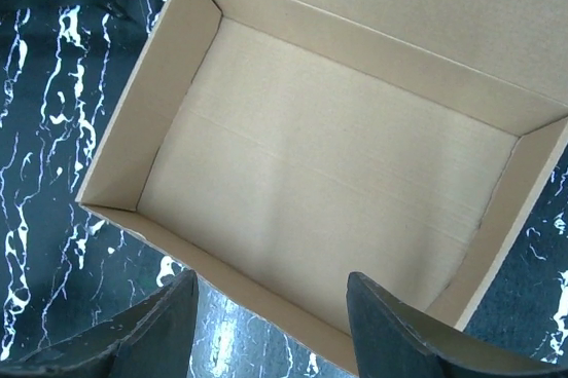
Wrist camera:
| the box at pixel x=314, y=129 approach depth from the gripper tips | 17.3 cm |
| the box at pixel x=314, y=129 left-right relation to gripper | Right |
